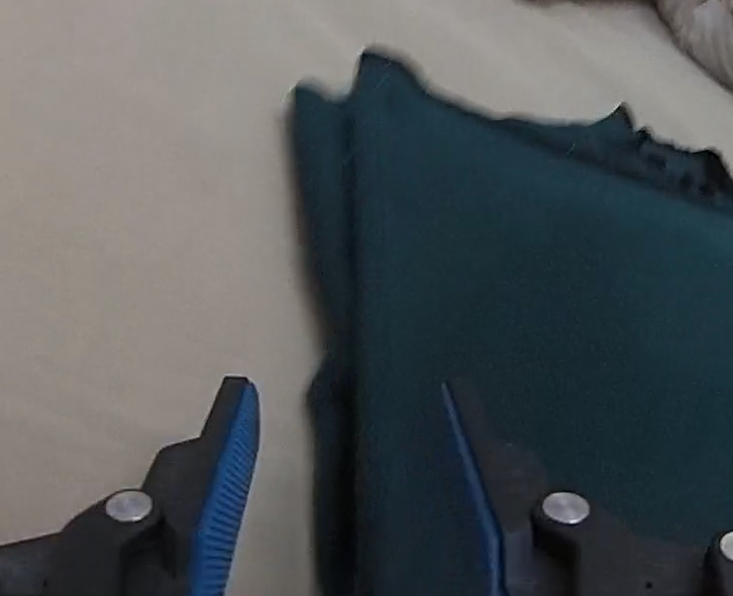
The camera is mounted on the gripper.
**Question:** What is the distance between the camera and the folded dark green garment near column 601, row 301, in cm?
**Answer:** 25.3 centimeters

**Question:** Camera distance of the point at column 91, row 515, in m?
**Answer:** 0.077 meters

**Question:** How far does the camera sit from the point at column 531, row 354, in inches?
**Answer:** 8.7 inches

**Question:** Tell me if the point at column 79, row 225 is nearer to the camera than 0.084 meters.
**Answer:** no

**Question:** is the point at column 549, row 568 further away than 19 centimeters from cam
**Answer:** no

